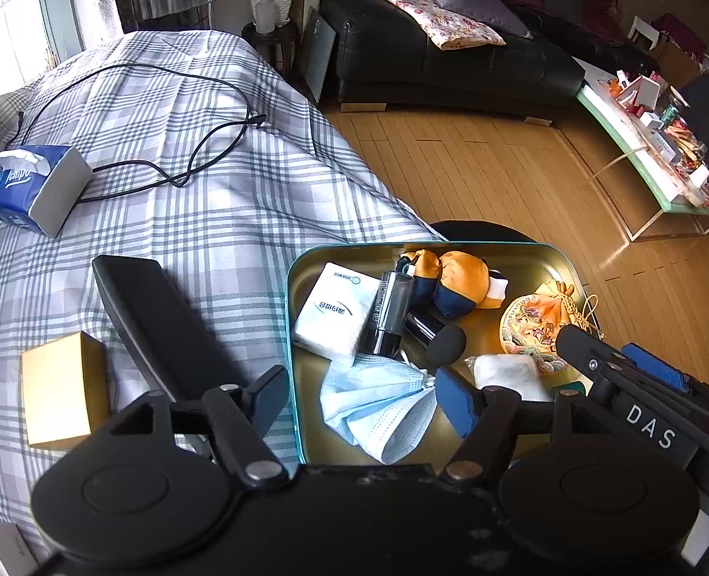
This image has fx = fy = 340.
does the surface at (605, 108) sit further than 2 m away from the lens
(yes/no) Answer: no
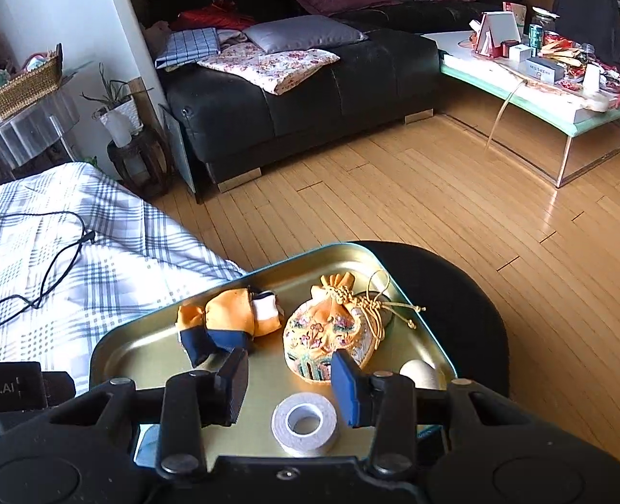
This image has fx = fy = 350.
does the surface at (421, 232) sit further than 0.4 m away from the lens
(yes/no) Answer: yes
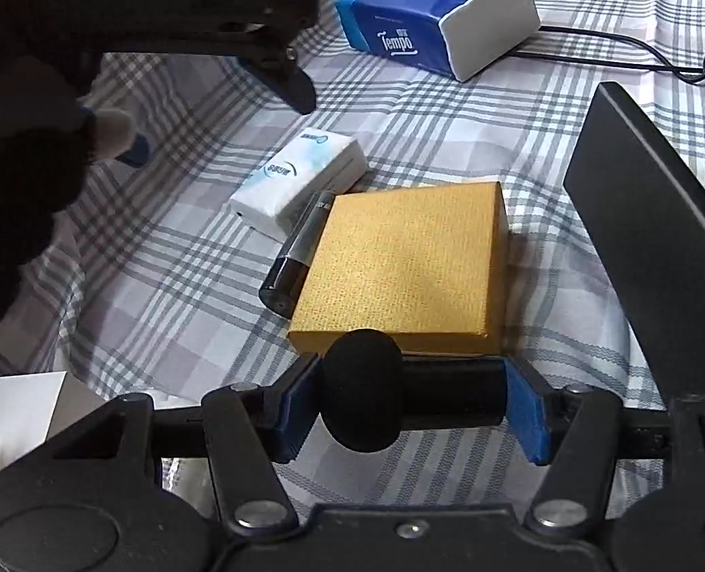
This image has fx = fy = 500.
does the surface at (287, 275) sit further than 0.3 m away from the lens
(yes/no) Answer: no
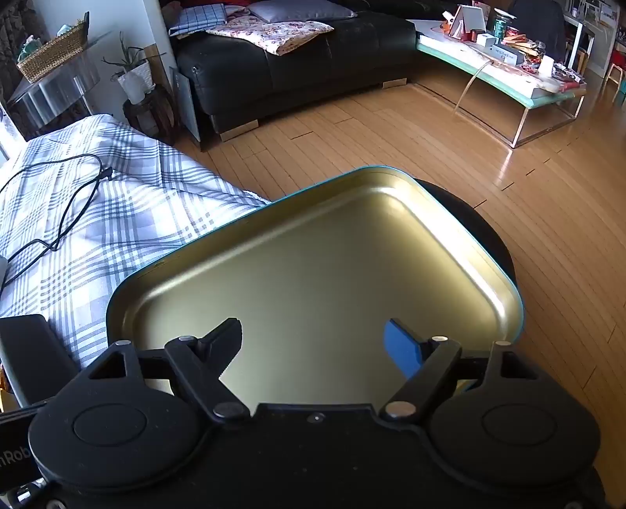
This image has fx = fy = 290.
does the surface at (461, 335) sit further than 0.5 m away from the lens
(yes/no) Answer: no
